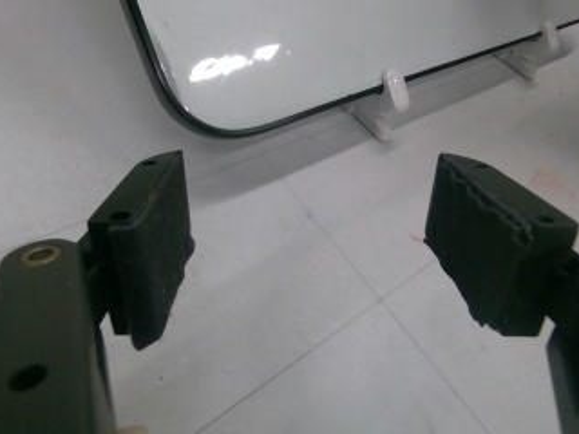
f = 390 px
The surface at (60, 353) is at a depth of 5.4 cm.
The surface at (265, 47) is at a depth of 16.6 cm.
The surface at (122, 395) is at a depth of 12.6 cm.
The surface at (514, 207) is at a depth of 8.1 cm.
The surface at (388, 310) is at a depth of 16.6 cm.
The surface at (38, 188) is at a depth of 16.1 cm.
